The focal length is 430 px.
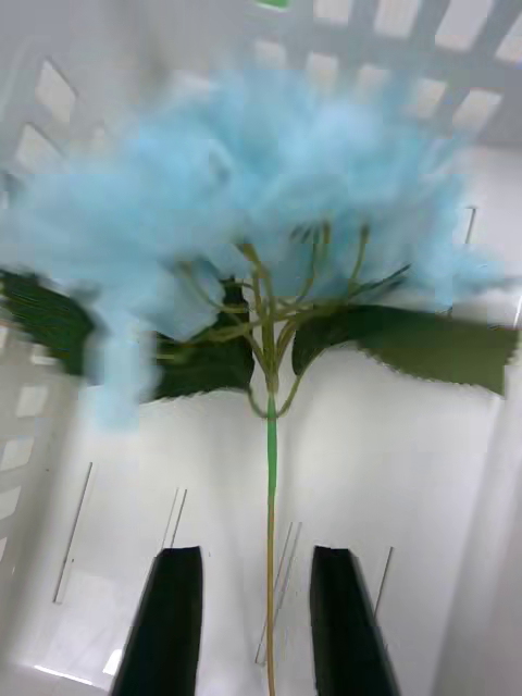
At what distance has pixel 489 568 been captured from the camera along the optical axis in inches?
8.21

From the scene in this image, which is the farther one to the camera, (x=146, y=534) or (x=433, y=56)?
(x=146, y=534)

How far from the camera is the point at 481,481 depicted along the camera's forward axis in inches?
8.41

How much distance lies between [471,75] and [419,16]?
0.037 m

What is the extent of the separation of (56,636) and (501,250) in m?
0.306

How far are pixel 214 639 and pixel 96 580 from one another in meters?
0.068

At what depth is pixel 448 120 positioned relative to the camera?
21.0 centimetres

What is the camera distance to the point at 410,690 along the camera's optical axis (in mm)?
208

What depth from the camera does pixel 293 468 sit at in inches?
8.55

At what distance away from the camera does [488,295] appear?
0.219m

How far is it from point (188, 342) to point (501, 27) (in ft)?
0.583

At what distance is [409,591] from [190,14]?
0.976 ft

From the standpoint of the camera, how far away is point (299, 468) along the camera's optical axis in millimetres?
217

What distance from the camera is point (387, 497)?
21.4 centimetres

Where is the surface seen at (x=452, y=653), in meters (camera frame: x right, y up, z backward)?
(0.096, -0.151, -0.208)

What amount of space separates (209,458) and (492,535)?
5.78 inches

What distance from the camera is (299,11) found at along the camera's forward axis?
17.9cm

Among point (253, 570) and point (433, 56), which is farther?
point (253, 570)

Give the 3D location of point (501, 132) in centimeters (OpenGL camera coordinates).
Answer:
(12.1, 10.8, -21.0)

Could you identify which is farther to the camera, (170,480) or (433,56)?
(170,480)

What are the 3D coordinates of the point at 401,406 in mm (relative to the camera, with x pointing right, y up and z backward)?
(73, -30, -217)
